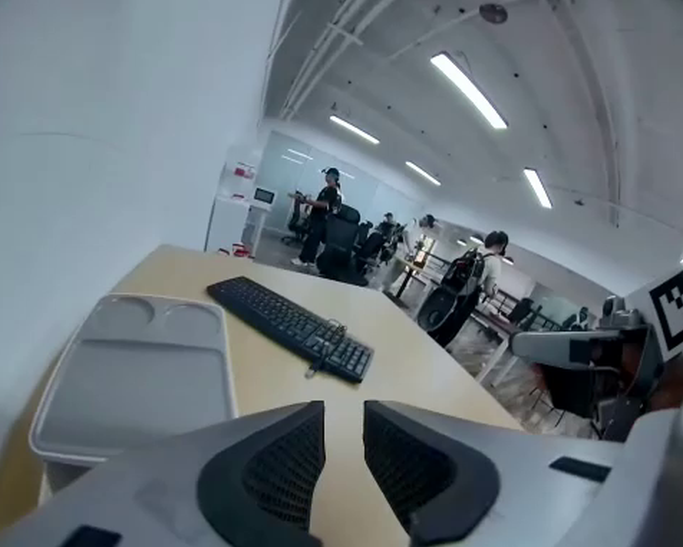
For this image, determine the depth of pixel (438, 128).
approximately 409.1 centimeters
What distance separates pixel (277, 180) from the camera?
approximately 483.8 centimeters
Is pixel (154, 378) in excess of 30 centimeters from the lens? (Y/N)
N
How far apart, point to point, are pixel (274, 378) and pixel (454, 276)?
approximately 204.4 centimeters
